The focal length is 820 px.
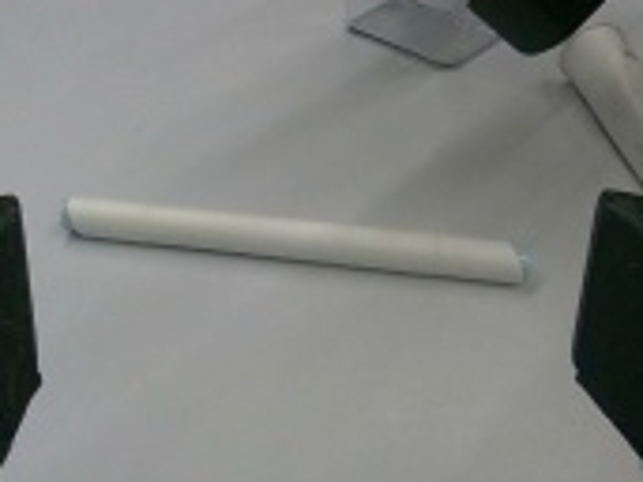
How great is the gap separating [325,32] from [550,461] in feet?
0.769

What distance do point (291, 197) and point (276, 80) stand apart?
0.260ft

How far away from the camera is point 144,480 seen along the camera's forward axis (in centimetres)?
19.8

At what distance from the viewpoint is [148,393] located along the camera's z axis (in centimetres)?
21.9

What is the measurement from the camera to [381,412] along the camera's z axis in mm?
219

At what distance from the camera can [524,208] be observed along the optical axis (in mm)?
289

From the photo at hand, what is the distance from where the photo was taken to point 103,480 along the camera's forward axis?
197 mm

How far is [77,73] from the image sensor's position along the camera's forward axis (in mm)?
344

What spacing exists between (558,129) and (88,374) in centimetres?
20.5

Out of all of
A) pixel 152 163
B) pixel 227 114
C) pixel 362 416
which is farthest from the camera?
pixel 227 114

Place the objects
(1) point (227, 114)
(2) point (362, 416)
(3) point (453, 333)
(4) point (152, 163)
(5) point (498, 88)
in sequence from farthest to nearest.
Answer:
(5) point (498, 88) → (1) point (227, 114) → (4) point (152, 163) → (3) point (453, 333) → (2) point (362, 416)

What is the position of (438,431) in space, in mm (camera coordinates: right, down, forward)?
(30, 50, 216)

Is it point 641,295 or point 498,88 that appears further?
point 498,88

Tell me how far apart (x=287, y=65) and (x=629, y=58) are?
0.444ft

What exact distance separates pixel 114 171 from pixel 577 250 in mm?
162

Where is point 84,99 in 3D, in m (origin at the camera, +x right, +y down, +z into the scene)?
(-0.097, -0.057, 0.329)

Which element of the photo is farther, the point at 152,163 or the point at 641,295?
the point at 152,163

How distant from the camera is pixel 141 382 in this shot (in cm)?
22.1

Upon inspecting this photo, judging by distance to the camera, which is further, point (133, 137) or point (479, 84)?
point (479, 84)

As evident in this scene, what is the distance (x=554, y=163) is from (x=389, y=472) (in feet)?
0.501

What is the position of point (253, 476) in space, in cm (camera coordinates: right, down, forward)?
(-1.7, 5.9, 20.1)

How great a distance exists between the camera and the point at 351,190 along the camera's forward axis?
0.960 feet

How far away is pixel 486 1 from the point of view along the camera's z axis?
0.196 m
